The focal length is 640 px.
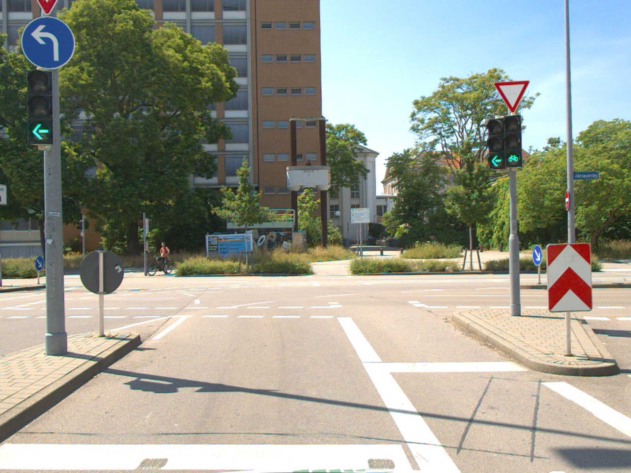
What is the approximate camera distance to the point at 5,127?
44.0 m

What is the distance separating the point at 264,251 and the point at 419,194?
101ft

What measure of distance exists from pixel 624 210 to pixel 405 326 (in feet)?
116

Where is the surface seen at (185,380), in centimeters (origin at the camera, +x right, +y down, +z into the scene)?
(-138, 146, 678)

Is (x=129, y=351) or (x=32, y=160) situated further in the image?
(x=32, y=160)

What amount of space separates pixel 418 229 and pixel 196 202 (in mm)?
27977

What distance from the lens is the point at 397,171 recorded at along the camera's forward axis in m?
72.9

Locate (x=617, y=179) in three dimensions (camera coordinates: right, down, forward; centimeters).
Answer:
(1665, -300, 3526)

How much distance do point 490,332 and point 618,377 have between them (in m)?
2.42

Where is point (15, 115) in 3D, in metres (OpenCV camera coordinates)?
(-20.39, -7.83, 42.97)

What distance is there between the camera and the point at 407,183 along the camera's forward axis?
70.0 m

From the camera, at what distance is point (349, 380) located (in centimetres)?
670

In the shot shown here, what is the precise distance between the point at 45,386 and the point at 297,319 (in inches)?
234

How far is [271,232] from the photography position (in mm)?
45648

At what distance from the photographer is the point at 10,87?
44.6m

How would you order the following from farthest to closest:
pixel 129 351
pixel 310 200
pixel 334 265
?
pixel 310 200 → pixel 334 265 → pixel 129 351

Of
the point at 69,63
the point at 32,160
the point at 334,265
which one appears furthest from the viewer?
the point at 32,160

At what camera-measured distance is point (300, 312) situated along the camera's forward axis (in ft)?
41.4

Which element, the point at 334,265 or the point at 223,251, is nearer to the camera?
the point at 334,265

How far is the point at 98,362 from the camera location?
23.0 ft

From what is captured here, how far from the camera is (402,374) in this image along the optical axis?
6.92m

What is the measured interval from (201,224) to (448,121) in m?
27.3
